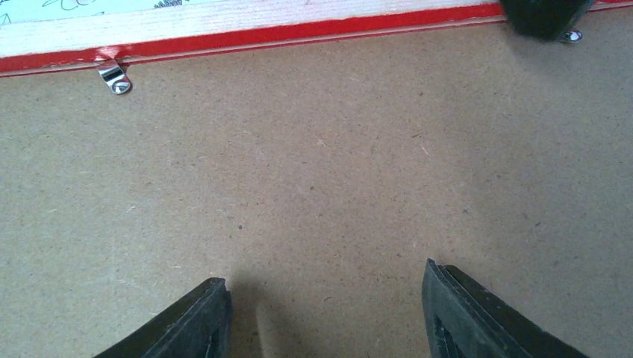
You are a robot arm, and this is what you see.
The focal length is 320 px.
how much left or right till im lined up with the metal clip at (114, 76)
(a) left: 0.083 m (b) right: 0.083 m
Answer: (a) left: 0.083 m
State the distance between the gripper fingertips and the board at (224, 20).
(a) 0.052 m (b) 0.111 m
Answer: (b) 0.111 m
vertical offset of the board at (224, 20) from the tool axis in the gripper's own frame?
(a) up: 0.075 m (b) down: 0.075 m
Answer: (a) up: 0.075 m
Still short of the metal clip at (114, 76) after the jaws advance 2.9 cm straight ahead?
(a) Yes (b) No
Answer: (a) Yes
